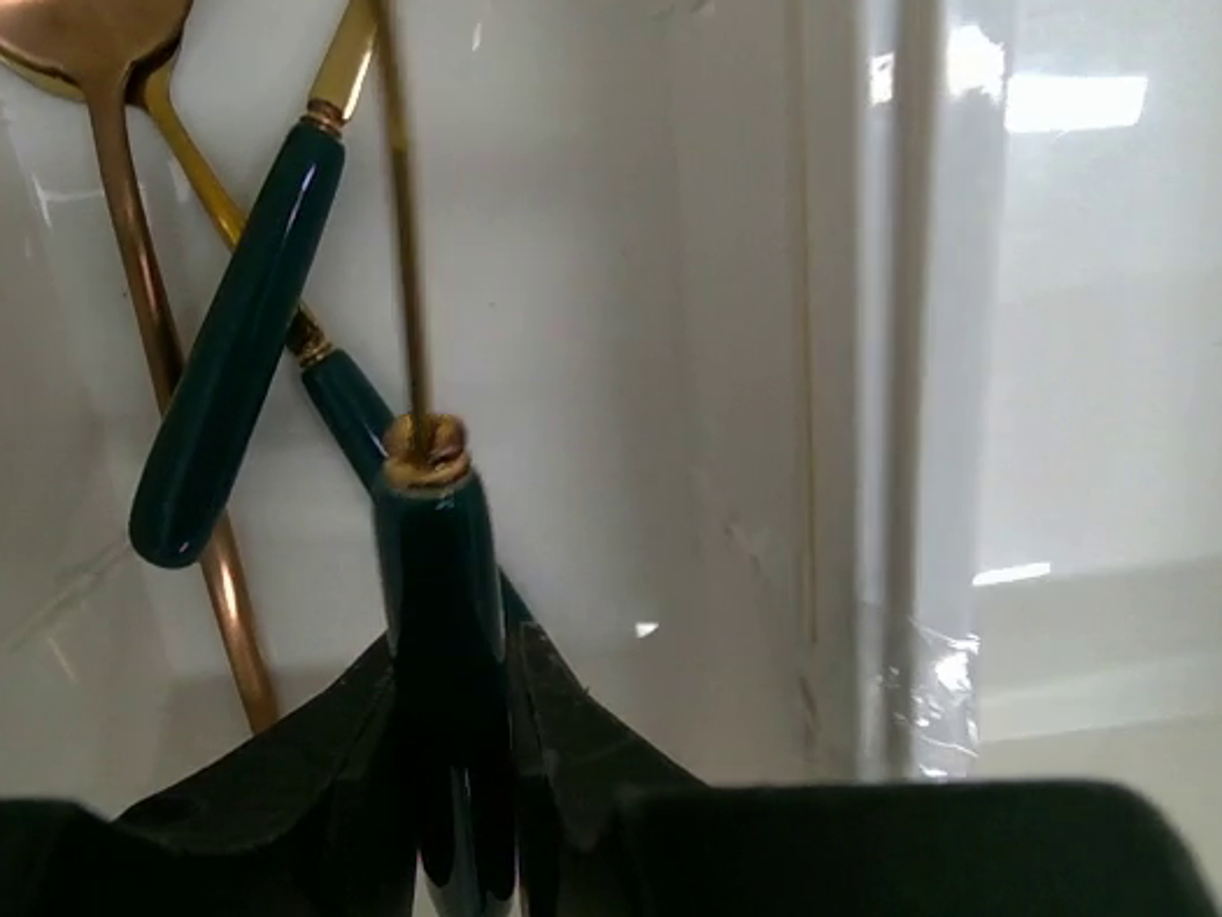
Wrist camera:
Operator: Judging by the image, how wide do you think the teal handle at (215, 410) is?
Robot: Around 0.014 meters across.
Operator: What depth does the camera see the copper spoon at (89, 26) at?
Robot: Roughly 0.148 meters.
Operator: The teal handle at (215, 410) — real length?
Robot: That's around 0.082 meters.
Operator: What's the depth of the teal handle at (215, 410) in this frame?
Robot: Depth: 0.159 meters.
